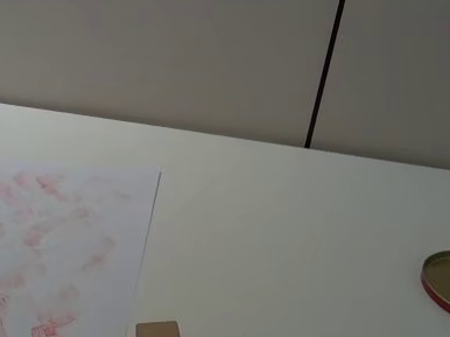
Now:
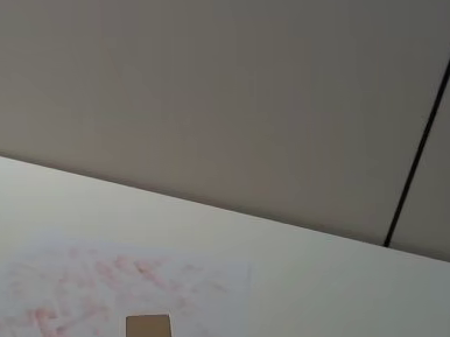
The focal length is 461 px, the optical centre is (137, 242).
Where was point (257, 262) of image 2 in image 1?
[167, 170]
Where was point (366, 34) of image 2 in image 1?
out of view
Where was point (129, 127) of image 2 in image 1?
[28, 40]
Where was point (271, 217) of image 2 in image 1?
[185, 128]
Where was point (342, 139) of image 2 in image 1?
[247, 32]
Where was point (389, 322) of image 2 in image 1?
[299, 214]
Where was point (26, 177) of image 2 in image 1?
out of view
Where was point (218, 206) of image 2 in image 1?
[131, 122]
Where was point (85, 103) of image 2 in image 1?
out of view
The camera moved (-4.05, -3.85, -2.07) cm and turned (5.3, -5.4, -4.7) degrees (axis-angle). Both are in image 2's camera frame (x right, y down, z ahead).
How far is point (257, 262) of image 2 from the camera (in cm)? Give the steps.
In image 1: (167, 170)
Lens distortion: small
Corrected for the turn = (167, 170) rotated by (-5.3, 5.4, 4.7) degrees = (215, 217)
Parallax in y = 217 - 262 = -45 px
Pixels from centre = 217 - 242 = -25 px
Depth = (focal length * move down - pixels from centre * move ahead) / parallax = (461 * (-3.85) - (-25) * (-2.07)) / (-45) = (-1774.85 - 51.75) / (-45) = -1826.6 / (-45) = 40.6 cm
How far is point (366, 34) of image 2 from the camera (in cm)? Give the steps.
In image 1: out of view, so can't triangulate
Depth by eye ~ 35.6 cm
